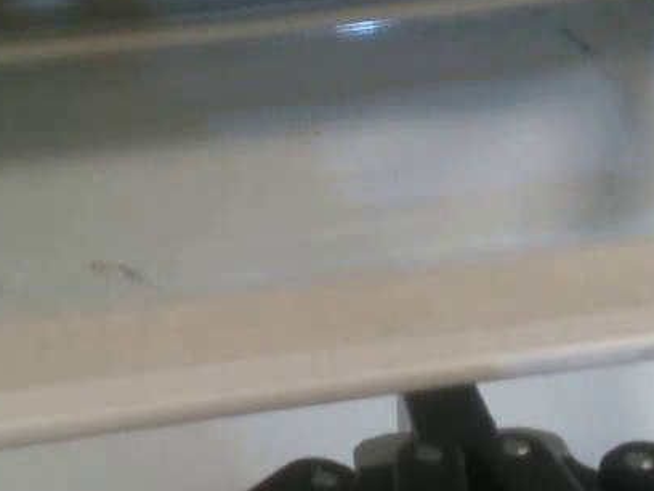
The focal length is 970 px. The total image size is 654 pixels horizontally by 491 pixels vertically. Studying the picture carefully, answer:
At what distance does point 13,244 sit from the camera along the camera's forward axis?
35.8 cm

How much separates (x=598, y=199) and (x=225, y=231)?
145 millimetres

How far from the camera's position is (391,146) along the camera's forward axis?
38.4 cm

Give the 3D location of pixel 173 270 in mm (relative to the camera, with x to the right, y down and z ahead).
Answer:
(-57, 9, 360)

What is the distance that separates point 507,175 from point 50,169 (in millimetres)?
177

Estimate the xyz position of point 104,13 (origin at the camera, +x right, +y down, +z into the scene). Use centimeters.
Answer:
(-8.8, -9.2, 38.0)

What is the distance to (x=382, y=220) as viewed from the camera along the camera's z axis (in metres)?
0.374

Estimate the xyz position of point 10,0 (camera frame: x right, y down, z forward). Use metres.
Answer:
(-0.123, -0.095, 0.373)

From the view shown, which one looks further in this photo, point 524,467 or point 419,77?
point 419,77

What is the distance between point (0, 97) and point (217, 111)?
8.5 cm

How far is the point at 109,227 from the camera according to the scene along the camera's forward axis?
36.3cm

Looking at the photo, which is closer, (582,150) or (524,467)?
(524,467)

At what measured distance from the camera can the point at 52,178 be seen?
368mm

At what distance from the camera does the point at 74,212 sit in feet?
1.194

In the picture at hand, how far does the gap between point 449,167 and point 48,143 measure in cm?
15.6

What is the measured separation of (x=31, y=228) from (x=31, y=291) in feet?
0.081

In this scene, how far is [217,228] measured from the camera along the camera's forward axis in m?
0.367

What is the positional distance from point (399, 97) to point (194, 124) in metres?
0.082

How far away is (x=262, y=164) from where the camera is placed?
377 mm

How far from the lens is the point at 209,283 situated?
360 millimetres

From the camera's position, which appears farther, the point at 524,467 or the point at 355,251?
the point at 355,251
